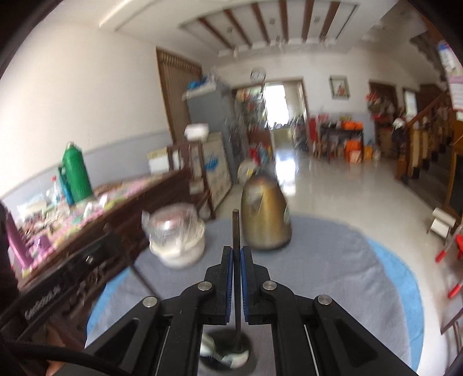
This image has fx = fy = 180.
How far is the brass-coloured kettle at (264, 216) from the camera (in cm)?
49.8
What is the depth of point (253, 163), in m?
2.545
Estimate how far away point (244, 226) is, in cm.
52.0
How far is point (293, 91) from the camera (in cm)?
357.5
